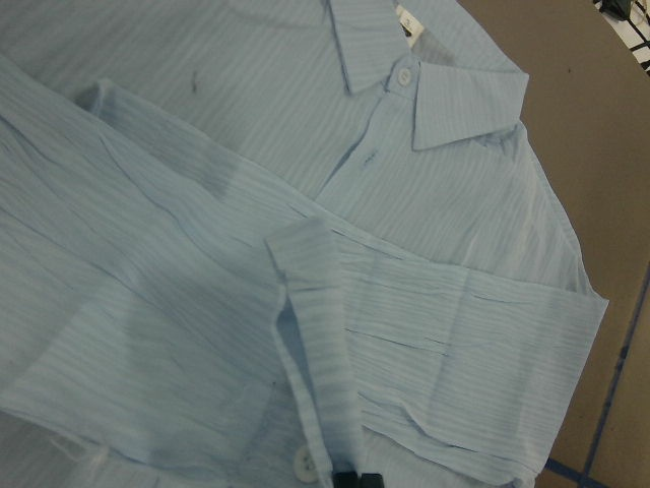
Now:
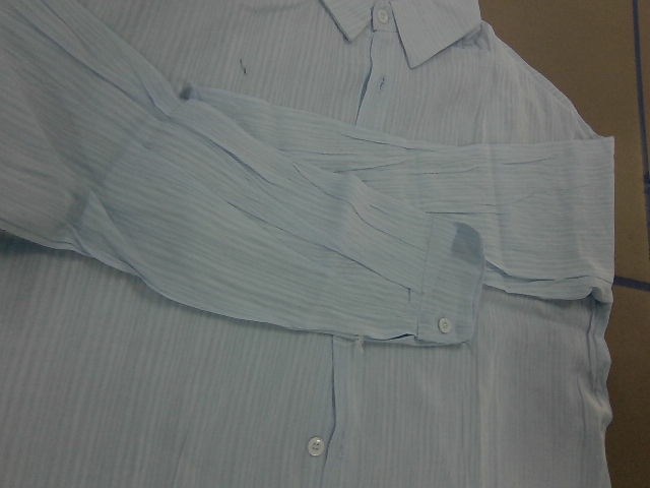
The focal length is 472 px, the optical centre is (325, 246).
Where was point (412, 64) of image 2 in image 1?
[417, 146]
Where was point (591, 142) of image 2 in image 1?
[583, 299]
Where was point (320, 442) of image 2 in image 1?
out of view
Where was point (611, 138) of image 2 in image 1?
[606, 302]
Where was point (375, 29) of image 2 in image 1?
[388, 90]
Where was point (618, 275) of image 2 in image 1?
[552, 458]
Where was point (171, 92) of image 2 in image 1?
[76, 83]
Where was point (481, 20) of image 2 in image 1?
[519, 120]
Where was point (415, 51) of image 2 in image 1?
[427, 131]
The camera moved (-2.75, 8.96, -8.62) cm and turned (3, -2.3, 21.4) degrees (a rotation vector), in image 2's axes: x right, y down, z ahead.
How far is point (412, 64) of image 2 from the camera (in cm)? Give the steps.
Same point in image 1: (417, 146)
Lens distortion: small
Without the rotation = (417, 146) rotated by (-3, 2.3, -21.4) degrees = (397, 140)
Parallax in y = 140 − 64 = 76 px
Pixels from centre = 140 − 246 = -106 px
Depth = (focal length × move down − pixels from centre × move ahead) ÷ parallax = (472 × 8.96 − (-106) × (-8.62)) ÷ 76 = (4229.12 − 913.72) ÷ 76 = 3315.4 ÷ 76 = 43.6 cm
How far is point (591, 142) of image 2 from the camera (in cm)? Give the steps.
Same point in image 1: (583, 299)
Lens distortion: small
Without the rotation = (583, 299) rotated by (-3, 2.3, -21.4) degrees = (615, 221)
Parallax in y = 221 − 142 = 79 px
Pixels from centre = 221 − 246 = -25 px
Depth = (focal length × move down − pixels from centre × move ahead) ÷ parallax = (472 × 8.96 − (-25) × (-8.62)) ÷ 79 = (4229.12 − 215.5) ÷ 79 = 4013.62 ÷ 79 = 50.8 cm
